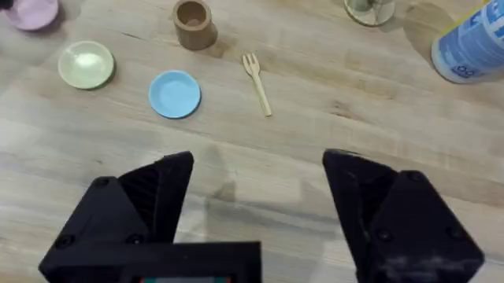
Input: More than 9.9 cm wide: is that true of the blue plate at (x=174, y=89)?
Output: No
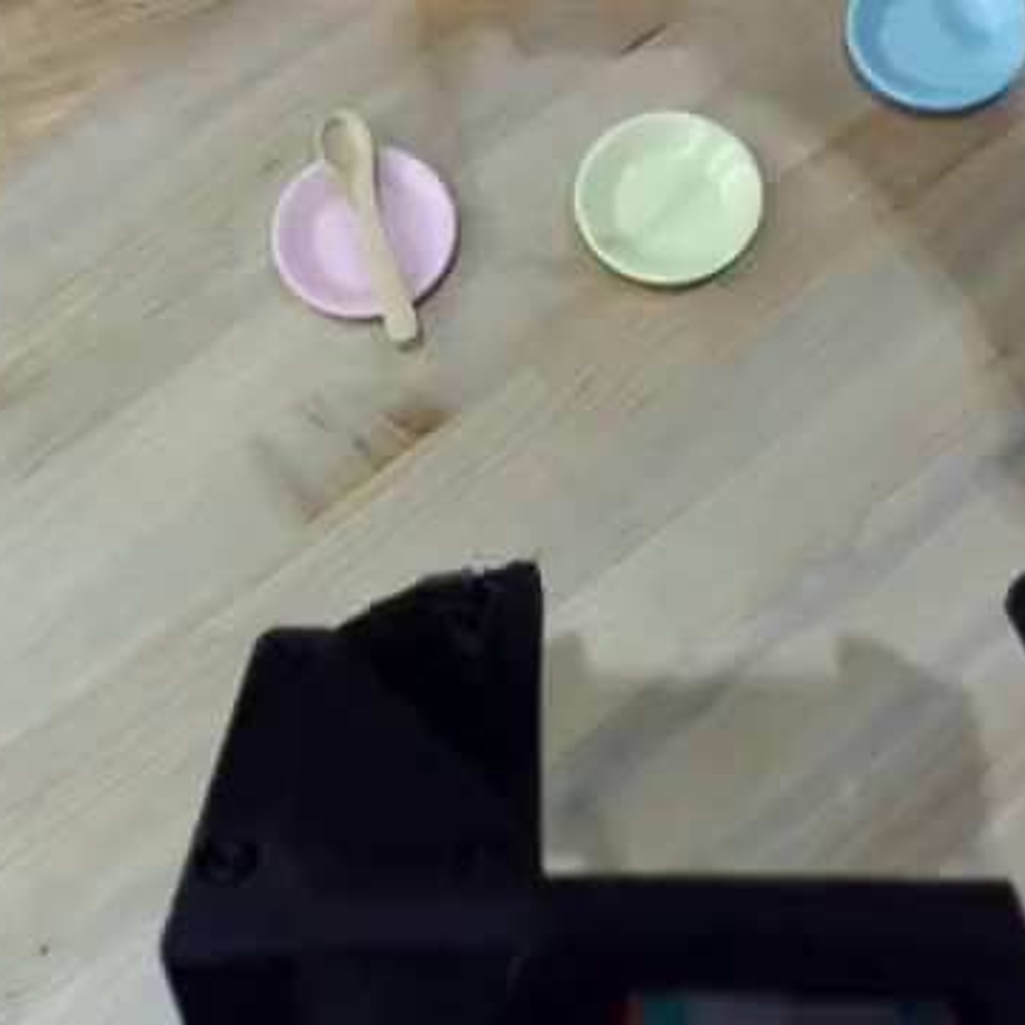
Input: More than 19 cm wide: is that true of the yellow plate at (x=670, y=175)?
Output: No
